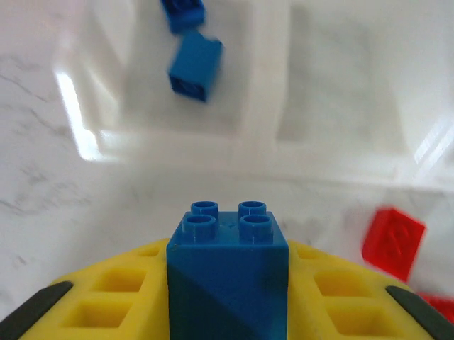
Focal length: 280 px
Estimate the actual length of the small blue plastic brick at column 193, row 72. I need it in millimeters.
47 millimeters
Width of the small blue plastic brick at column 193, row 72 greater than 81 millimeters? Reply YES or NO.
NO
Which of the red lego at column 394, row 234 and the blue lego at column 228, row 256 is the camera farther from?
the red lego
From the camera, how far is the small blue plastic brick at column 193, row 72? I need it in millimeters.
207 millimeters
What's the distance between the blue lego at column 228, row 256 and the red lego at column 394, row 234? I need it in millimeters.
192 millimeters
